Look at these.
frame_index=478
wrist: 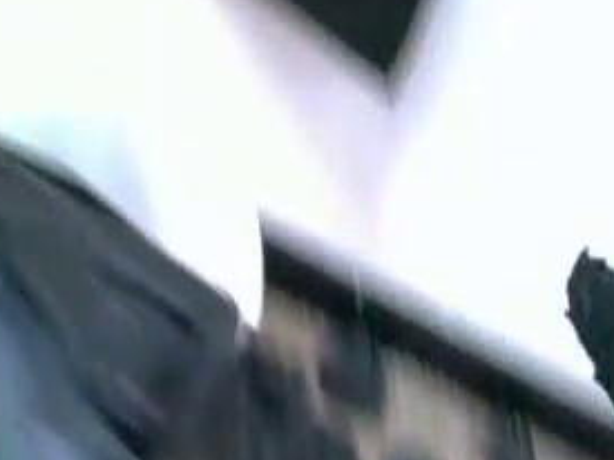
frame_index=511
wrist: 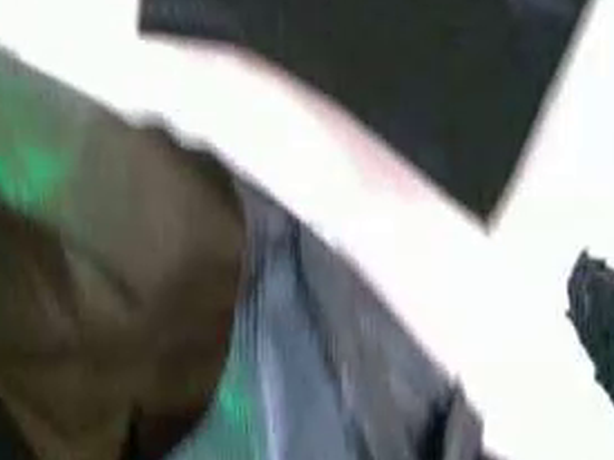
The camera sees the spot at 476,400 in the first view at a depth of 68 cm.
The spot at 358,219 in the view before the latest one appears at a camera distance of 63 cm.
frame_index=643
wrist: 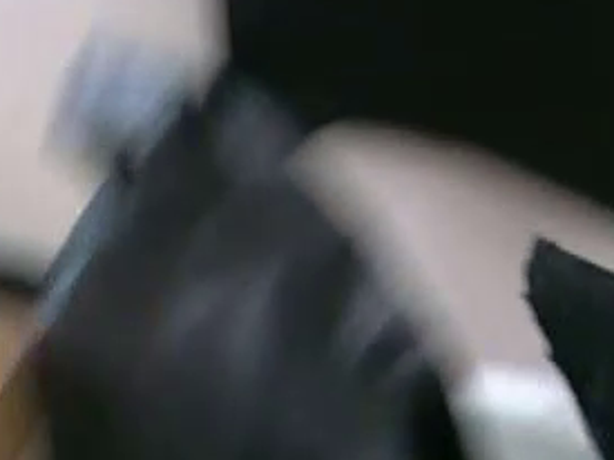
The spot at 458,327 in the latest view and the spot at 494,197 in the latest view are 9 cm apart.
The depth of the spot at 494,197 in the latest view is 53 cm.
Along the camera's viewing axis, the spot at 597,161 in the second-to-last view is 54 cm out.
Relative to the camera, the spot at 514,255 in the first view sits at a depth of 62 cm.
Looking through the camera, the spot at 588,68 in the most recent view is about 43 cm away.
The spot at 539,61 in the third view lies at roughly 44 cm from the camera.
